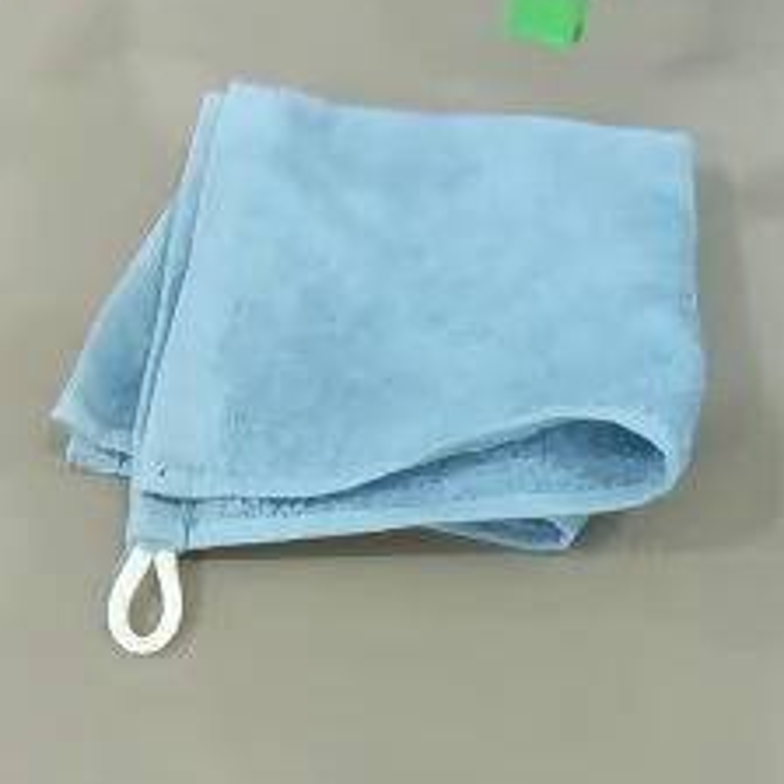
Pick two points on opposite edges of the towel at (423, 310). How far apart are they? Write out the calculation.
Actual size: about 21.8 cm
Opposite edges: (58, 402), (696, 243)
Apparent size = sqrt((696 - 58)^2 + (402 - 243)^2) = 658 px
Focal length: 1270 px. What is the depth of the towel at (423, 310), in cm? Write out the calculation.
Depth = focal length * actual size / apparent size = 1270 * 21.8 / 658 = 42.1 cm
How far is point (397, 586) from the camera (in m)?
0.365
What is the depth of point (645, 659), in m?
0.353
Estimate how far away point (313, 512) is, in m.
0.372
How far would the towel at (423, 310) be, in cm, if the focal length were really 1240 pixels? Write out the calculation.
Depth = focal length * actual size / apparent size = 1240 * 21.8 / 658 = 41.1 cm
